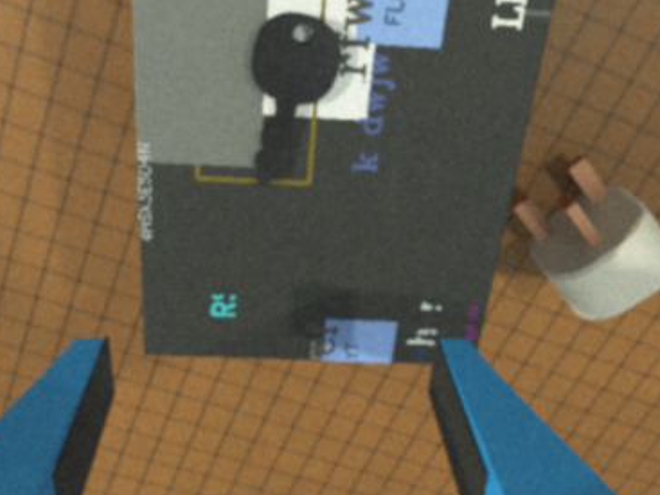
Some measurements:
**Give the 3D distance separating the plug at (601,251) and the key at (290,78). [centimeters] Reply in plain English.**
Roughly 13.1 centimeters.

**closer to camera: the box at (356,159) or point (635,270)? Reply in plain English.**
The box at (356,159) is nearer.

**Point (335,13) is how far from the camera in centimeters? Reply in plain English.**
That's 14.0 centimeters.

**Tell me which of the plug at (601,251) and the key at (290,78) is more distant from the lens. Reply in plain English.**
The plug is the farther one.

